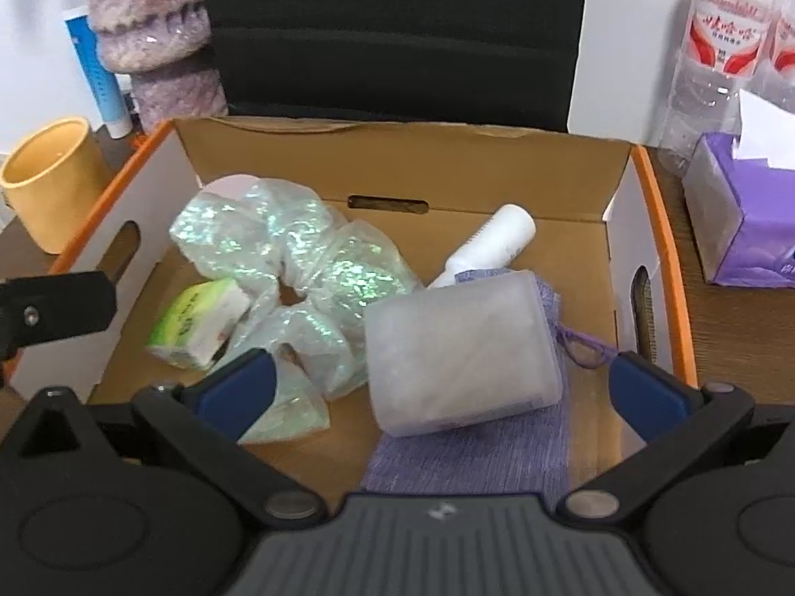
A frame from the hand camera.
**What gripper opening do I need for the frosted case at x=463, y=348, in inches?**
3.4 inches

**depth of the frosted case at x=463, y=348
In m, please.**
0.224 meters

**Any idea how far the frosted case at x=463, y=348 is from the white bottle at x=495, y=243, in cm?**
9.5 centimeters

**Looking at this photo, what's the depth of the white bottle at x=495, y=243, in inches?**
12.0 inches

